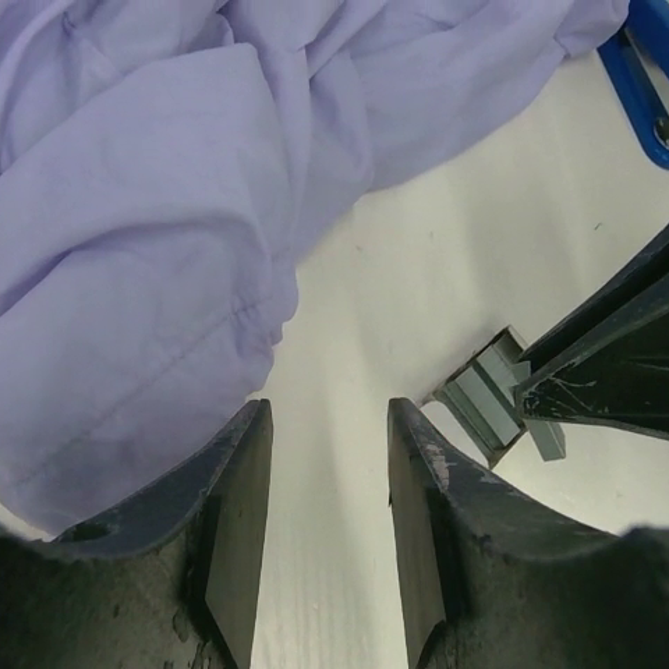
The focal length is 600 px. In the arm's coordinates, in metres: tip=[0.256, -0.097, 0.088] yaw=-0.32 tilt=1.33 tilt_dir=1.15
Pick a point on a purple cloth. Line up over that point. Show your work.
Purple cloth: at (120, 149)
Where the gripper would land: (245, 477)
Gap right in the image ≈ -0.058 m
Gap up in the image ≈ 0.068 m
Image right, in the arm's axes = (cos(yaw), sin(yaw)) = (cos(-0.32), sin(-0.32)) = (0.949, -0.315)
Image up, in the arm's axes = (-sin(yaw), cos(yaw)) = (0.315, 0.949)
Move = gap right · image right + gap up · image up = -0.058 · (0.949, -0.315) + 0.068 · (0.315, 0.949) = (-0.034, 0.083) m
Target = tip + move = (0.256, -0.097) + (-0.034, 0.083) = (0.222, -0.014) m
Distance to move = √((-0.034)² + 0.083²) = 0.090 m
Already lined up (within 0.02 m)? 0.090 ≥ 0.02, so no
